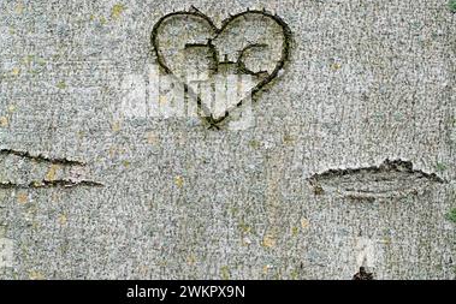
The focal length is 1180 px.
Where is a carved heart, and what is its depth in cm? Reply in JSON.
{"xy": [221, 55], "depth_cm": 113.6}
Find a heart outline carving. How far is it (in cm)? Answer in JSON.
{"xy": [214, 53], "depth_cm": 113.3}
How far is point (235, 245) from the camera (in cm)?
111.5
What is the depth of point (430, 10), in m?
1.126
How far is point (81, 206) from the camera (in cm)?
113.6
